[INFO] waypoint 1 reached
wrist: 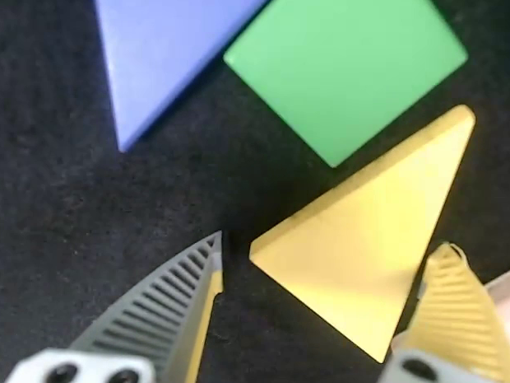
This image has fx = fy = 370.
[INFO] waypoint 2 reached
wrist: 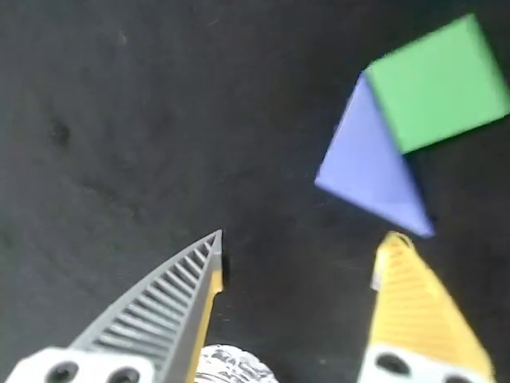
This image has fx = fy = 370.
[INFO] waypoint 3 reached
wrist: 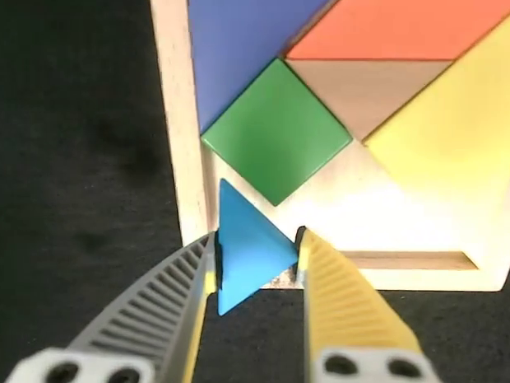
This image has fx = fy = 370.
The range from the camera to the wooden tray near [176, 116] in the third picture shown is 123 mm.
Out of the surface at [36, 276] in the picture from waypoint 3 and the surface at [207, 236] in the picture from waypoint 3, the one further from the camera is the surface at [36, 276] in the picture from waypoint 3.
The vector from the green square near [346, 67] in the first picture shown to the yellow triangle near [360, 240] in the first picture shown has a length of 55 mm.
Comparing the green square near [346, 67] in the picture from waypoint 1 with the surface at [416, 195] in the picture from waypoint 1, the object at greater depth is the surface at [416, 195] in the picture from waypoint 1.
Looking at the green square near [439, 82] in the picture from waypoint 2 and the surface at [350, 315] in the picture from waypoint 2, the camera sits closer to the green square near [439, 82] in the picture from waypoint 2.
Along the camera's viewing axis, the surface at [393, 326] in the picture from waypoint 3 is 87 mm out.
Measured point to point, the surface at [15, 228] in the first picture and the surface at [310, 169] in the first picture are 103 mm apart.
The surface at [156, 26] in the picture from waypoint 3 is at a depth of 111 mm.
